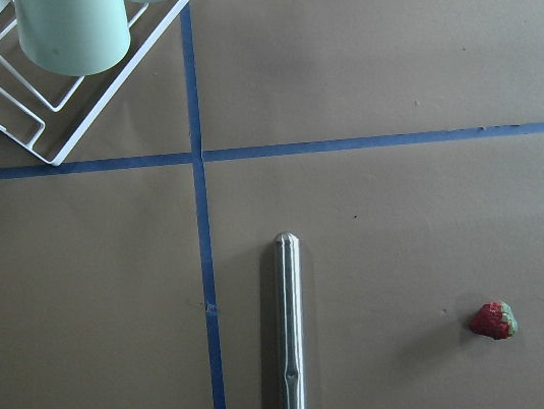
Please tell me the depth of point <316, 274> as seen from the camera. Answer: The camera is separated from point <316, 274> by 41.5 centimetres.
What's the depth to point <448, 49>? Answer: Relative to the camera, point <448, 49> sits at a depth of 44.7 centimetres.
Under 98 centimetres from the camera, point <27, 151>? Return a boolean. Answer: true
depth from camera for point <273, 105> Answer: From the lens, point <273, 105> is about 42.8 centimetres away.
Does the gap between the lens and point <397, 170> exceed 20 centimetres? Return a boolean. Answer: true
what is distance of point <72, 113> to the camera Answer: In camera coordinates, point <72, 113> has a depth of 41.1 centimetres.
